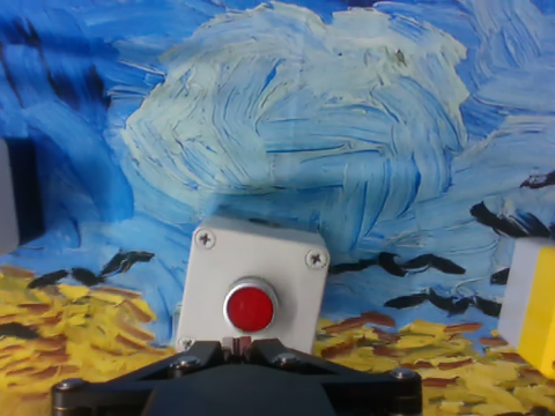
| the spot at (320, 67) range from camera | 0.343 m. |
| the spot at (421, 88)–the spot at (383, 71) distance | 0.027 m. |
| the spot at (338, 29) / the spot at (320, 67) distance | 0.026 m. |
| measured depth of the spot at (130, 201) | 0.354 m. |
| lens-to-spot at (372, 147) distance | 0.350 m. |
